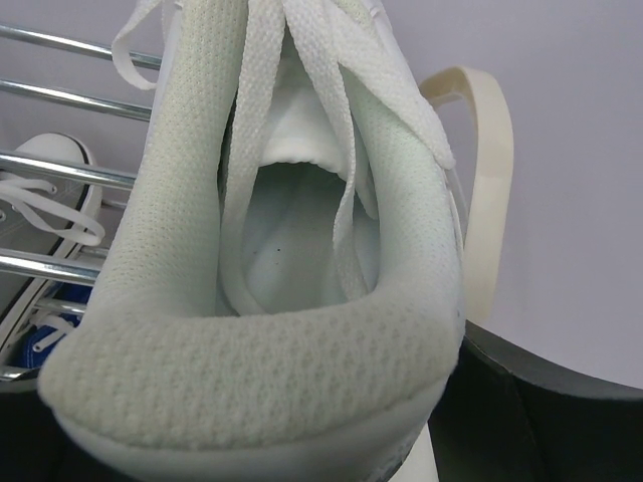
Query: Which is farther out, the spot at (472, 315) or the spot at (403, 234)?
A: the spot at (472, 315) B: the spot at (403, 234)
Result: A
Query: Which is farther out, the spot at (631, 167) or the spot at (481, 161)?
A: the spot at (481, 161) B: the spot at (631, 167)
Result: B
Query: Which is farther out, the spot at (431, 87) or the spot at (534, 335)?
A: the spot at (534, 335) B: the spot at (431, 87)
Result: A
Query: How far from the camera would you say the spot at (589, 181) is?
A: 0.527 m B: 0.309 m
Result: B
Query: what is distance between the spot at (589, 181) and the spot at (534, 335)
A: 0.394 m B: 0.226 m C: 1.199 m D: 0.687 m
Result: B
